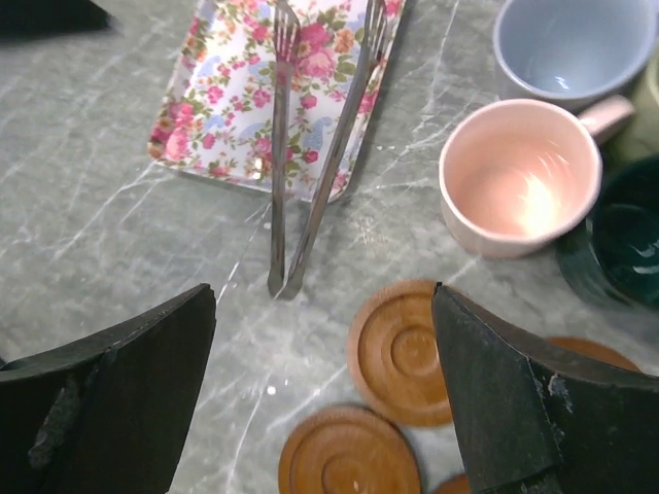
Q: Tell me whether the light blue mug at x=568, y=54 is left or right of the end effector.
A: right
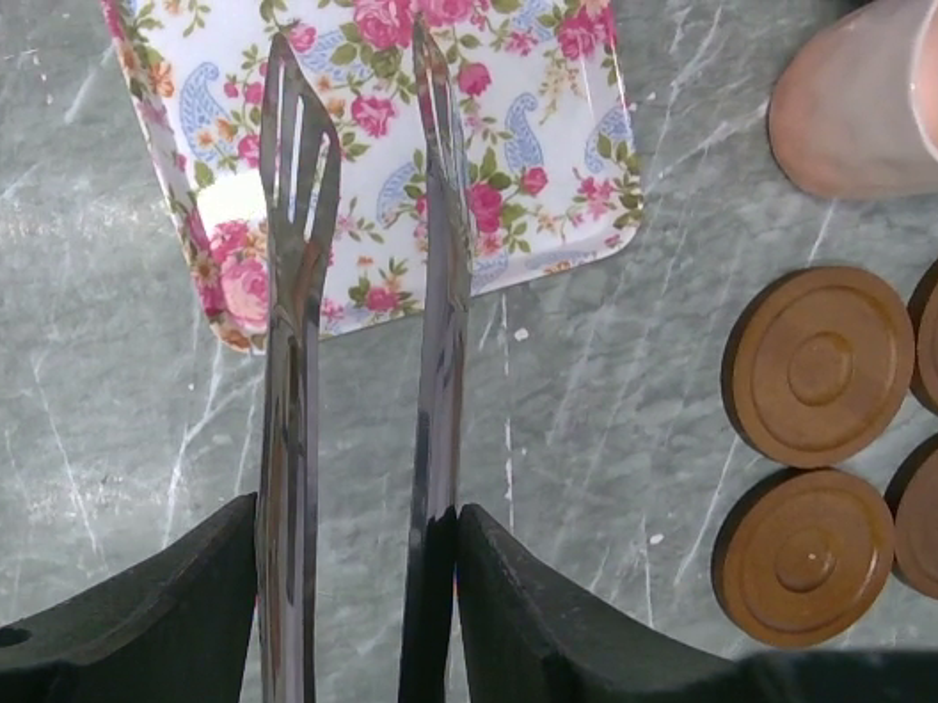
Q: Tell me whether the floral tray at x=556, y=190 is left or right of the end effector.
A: right
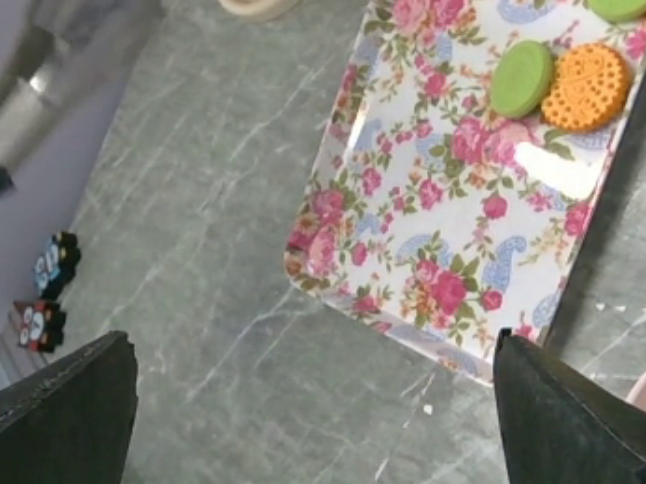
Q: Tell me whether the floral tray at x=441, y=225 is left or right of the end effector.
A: right
